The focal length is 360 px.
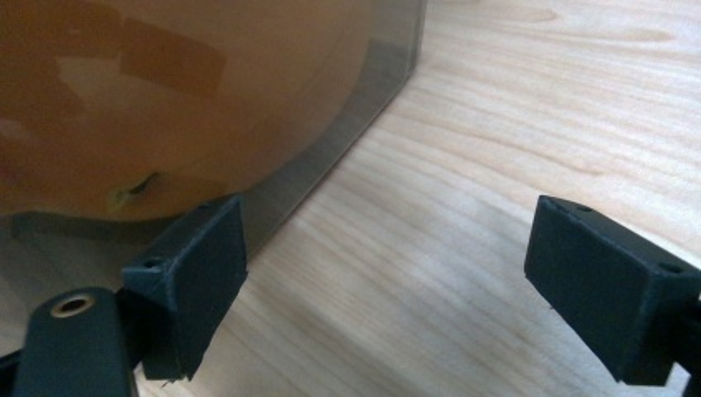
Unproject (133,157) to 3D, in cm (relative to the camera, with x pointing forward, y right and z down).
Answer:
(7.9, -4.8, -0.9)

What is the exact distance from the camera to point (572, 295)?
0.258 feet

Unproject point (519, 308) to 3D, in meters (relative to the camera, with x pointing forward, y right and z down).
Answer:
(0.108, 0.051, 0.033)

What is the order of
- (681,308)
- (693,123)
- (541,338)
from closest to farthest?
(681,308)
(541,338)
(693,123)

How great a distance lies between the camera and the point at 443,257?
4.77 inches

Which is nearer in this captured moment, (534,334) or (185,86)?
(185,86)

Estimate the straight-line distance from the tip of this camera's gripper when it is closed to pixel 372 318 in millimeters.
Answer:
31

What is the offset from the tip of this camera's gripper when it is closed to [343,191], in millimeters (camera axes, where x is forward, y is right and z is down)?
(30, -12, -9)

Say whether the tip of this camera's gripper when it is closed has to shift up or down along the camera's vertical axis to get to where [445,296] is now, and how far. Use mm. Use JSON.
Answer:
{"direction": "down", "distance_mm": 25}

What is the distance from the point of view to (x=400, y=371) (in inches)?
4.07

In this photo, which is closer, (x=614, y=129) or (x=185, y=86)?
(x=185, y=86)

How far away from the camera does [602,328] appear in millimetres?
70

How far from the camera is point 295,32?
96 millimetres

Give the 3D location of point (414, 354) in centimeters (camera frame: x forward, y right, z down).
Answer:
(10.5, 1.9, 4.6)

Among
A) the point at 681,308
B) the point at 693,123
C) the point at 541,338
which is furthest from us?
the point at 693,123

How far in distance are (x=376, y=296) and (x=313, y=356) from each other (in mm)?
27

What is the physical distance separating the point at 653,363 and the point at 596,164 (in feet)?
0.292

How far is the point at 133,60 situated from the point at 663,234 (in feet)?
0.507

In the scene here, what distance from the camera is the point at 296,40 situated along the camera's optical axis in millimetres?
98

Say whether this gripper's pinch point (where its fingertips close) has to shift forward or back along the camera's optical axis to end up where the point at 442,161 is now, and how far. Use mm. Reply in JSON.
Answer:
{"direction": "forward", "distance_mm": 31}

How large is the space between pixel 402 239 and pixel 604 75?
0.121 metres

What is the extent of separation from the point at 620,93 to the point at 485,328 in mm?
119

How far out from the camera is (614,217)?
0.120 m

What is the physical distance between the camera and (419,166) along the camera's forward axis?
144 mm

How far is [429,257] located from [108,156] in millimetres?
95

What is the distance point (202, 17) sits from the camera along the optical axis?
0.245ft
